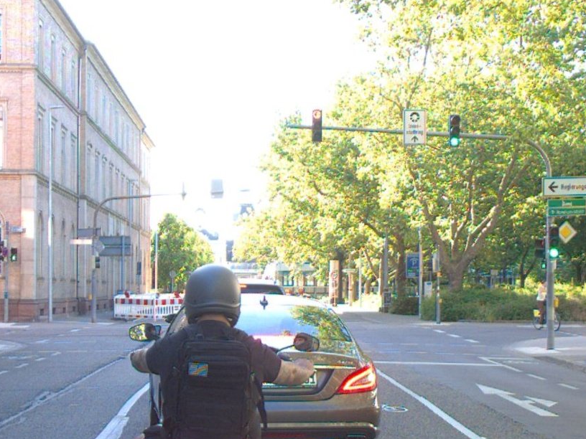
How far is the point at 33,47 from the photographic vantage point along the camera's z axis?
159 ft

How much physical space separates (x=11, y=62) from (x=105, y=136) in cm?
2049

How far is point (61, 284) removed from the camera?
5476 cm

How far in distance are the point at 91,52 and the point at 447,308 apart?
22.9 meters

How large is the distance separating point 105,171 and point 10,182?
2174 cm

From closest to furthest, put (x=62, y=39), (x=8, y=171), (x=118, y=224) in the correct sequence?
1. (x=8, y=171)
2. (x=62, y=39)
3. (x=118, y=224)

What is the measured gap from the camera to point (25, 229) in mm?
47809

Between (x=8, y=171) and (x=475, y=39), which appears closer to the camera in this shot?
(x=475, y=39)

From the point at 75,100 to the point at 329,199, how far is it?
19.2m

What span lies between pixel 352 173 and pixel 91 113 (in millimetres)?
16010

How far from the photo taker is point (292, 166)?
7487cm

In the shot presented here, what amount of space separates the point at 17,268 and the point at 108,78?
77.2 feet

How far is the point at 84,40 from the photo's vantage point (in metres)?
59.5

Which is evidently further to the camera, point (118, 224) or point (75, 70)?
point (118, 224)

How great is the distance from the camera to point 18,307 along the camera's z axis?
4774 cm

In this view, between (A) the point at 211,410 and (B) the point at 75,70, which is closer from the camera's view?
(A) the point at 211,410

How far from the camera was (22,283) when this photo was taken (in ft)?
157

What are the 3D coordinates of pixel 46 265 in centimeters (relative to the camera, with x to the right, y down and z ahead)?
(-1085, 191, 5068)

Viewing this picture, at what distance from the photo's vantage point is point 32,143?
158 feet

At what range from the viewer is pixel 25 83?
48252 mm

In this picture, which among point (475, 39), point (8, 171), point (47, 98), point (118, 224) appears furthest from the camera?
point (118, 224)

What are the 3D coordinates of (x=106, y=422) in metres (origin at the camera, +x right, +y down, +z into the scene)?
(-2.16, 2.24, 13.25)

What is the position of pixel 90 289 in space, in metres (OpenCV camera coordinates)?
(-11.03, 3.65, 62.95)
